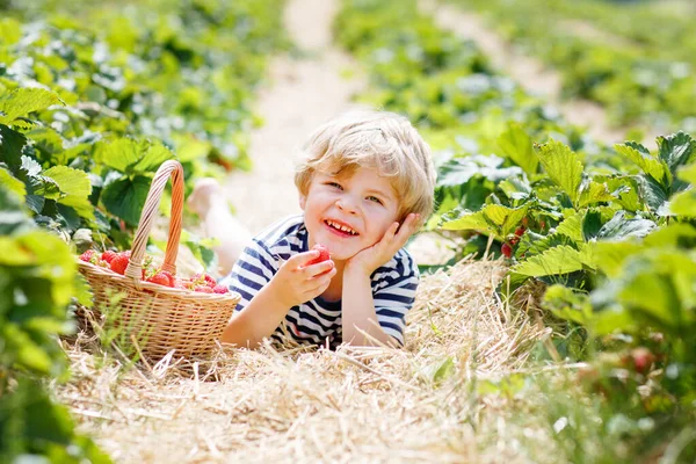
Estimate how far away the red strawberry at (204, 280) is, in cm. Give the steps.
Endpoints: (192, 278), (216, 281)
Real span ≈ 8.4 cm
Span in pixels = √((216 - 192)² + (281 - 278)²) = 24 px
Focal length ≈ 720 px
Depth = focal length × real span / span in pixels = 720 × 8.4 / 24 = 252.0 cm
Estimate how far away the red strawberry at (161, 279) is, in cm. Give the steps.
Endpoints: (147, 279), (173, 285)
Real span ≈ 8.4 cm
Span in pixels = √((173 - 147)² + (285 - 279)²) = 27 px
Depth = focal length × real span / span in pixels = 720 × 8.4 / 27 = 224.0 cm
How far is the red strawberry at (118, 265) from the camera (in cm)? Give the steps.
Endpoints: (123, 254), (115, 272)
Real span ≈ 6.5 cm
Span in pixels = √((123 - 115)² + (272 - 254)²) = 20 px
Depth = focal length × real span / span in pixels = 720 × 6.5 / 20 = 234.0 cm
